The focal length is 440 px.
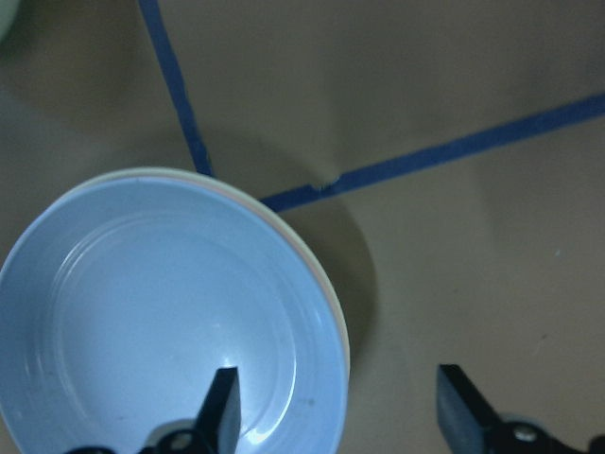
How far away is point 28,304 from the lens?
0.25m

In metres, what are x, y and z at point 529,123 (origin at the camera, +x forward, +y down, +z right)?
(0.213, -0.050, 0.109)

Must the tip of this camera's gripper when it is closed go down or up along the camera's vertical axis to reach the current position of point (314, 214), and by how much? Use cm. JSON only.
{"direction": "up", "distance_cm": 6.5}

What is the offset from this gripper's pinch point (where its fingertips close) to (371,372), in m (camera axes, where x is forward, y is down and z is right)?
(0.094, 0.026, 0.027)

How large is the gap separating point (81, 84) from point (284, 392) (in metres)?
0.21

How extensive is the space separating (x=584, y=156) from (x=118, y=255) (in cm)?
25.2

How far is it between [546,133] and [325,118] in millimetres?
108

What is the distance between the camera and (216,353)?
262 mm

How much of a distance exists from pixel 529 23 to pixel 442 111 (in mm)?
54

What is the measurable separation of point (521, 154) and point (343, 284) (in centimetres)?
11.2

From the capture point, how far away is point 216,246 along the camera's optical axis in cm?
24.4

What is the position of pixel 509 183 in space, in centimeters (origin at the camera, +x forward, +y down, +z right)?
(22.0, -2.2, 10.3)

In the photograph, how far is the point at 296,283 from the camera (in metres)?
0.24

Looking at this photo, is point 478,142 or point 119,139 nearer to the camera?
point 478,142

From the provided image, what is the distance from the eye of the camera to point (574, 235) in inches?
8.68

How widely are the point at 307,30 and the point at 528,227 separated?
0.15m

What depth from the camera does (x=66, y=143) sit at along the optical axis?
10.02 inches

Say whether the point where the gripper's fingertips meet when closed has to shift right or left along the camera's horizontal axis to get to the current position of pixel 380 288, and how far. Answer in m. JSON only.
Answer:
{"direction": "right", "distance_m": 0.030}

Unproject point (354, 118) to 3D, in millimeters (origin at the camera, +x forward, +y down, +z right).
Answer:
(225, -56, 26)

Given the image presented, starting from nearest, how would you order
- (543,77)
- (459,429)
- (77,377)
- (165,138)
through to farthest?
(459,429), (543,77), (165,138), (77,377)

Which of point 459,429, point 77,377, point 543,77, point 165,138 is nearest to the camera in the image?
point 459,429

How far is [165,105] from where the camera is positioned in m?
0.24

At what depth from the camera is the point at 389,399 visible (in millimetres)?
256

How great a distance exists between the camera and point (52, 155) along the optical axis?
25.8 centimetres

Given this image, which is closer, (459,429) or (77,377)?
(459,429)

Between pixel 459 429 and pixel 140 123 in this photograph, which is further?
pixel 140 123

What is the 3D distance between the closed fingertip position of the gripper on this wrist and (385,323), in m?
0.09
